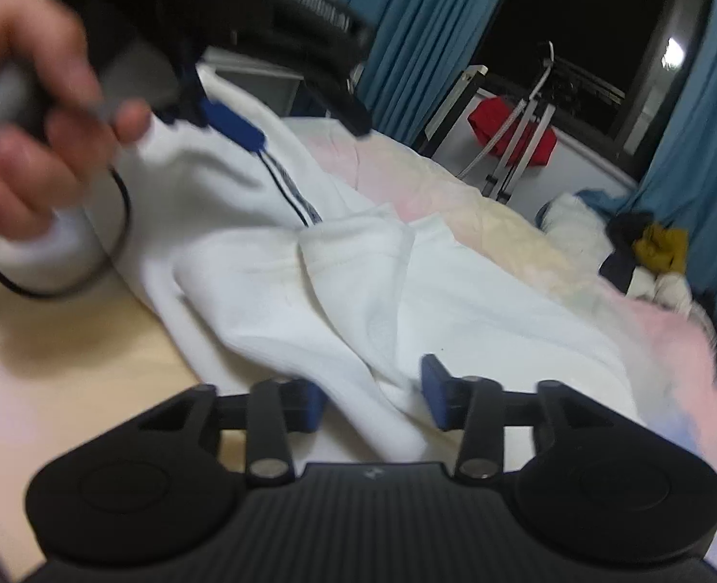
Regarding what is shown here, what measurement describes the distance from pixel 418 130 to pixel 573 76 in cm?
88.9

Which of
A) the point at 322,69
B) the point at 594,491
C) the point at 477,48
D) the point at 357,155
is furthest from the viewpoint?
the point at 477,48

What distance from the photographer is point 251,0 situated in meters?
0.10

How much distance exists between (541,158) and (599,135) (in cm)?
36.8

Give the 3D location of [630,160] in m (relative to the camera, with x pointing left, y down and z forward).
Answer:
(-1.280, -0.620, 1.264)

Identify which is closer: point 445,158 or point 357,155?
point 357,155

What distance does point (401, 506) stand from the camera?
51 millimetres

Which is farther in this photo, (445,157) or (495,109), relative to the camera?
(445,157)

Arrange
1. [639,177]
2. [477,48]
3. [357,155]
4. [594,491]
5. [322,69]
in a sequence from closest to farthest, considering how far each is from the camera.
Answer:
[594,491] → [322,69] → [357,155] → [639,177] → [477,48]

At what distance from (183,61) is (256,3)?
0.162 feet

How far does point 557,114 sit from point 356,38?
5.763 feet

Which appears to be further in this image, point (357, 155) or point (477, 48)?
point (477, 48)

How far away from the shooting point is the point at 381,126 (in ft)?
5.98

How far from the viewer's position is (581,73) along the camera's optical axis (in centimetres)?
130.2

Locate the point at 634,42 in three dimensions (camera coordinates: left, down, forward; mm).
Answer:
(-1350, -1239, 1051)

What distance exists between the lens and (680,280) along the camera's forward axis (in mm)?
800

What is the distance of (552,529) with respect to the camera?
4.0 cm

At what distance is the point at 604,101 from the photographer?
1.29m

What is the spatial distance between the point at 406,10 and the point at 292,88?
0.83m

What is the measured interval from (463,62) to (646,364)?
168.7 cm

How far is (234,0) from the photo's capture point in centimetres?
9.9

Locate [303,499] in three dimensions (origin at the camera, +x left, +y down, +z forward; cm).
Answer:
(0.9, 3.4, 5.2)

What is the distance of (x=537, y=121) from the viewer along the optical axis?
119.7 centimetres
